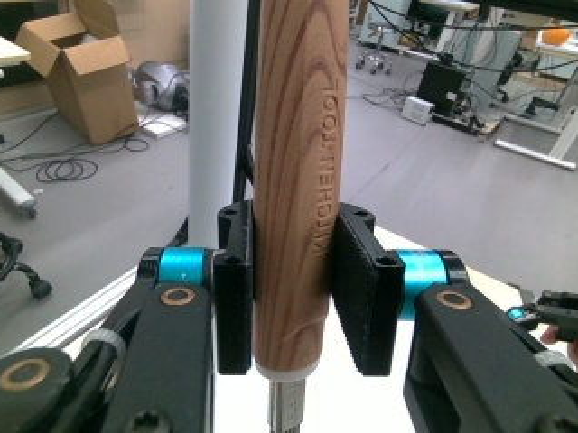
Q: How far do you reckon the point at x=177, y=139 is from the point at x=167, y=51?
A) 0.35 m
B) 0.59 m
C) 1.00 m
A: C)
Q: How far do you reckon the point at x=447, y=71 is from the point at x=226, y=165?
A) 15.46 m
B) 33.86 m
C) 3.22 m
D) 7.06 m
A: C)
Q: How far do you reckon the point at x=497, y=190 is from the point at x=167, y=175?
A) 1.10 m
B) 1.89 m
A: B)
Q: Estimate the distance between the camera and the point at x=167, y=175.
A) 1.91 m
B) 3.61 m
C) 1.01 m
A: A)
